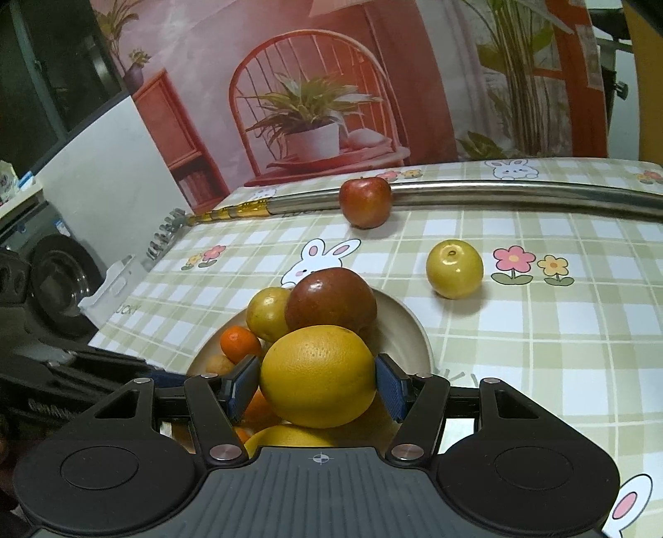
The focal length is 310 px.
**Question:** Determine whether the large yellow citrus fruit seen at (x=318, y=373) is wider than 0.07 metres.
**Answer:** no

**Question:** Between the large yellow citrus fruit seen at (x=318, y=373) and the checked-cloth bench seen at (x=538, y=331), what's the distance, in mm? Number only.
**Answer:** 173

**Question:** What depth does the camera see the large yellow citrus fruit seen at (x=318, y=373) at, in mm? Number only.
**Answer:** 118

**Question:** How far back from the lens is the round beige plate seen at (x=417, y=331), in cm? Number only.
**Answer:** 19.5

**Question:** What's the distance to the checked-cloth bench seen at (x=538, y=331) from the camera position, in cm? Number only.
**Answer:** 18.3

